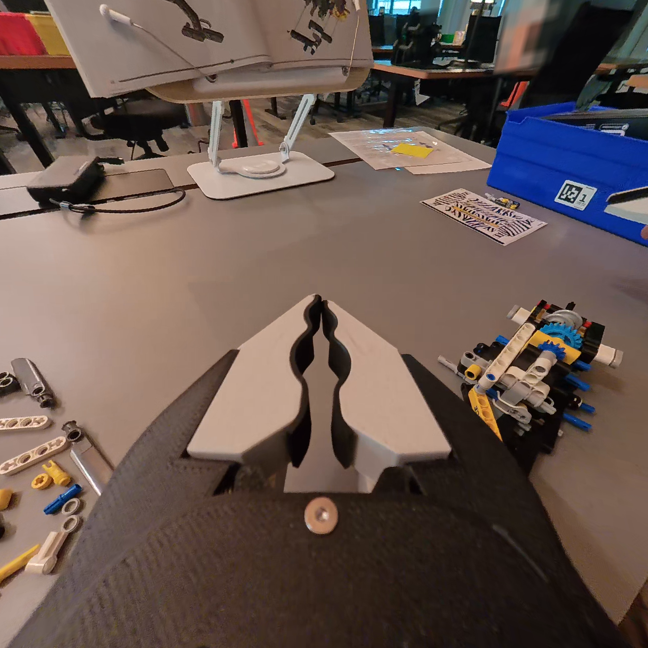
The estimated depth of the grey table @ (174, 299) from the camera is ten inches.
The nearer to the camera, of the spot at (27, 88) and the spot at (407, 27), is the spot at (27, 88).
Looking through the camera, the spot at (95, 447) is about seven inches away.
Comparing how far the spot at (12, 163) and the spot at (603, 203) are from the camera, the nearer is the spot at (603, 203).
